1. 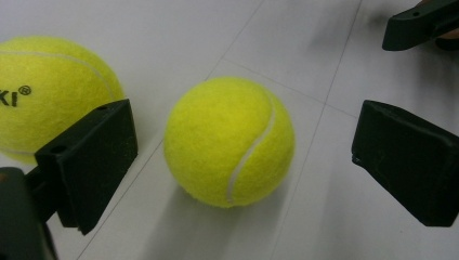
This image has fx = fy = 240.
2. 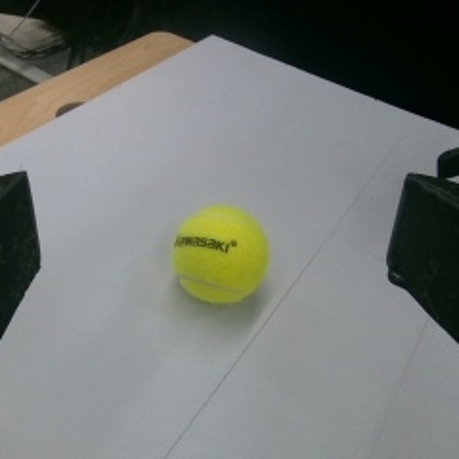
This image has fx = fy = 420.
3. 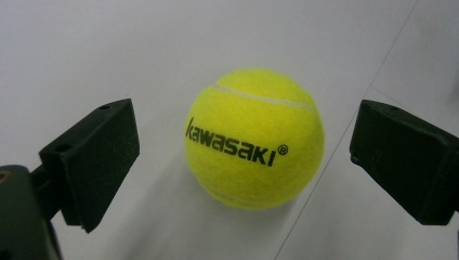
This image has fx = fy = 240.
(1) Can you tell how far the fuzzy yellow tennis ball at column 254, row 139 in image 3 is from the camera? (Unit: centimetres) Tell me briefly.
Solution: Looks like 8.5 cm.
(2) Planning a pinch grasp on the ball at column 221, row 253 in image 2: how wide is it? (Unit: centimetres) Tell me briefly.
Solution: 6.3 cm, roughly.
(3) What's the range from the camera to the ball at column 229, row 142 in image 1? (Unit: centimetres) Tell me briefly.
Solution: About 9.4 cm from the camera.
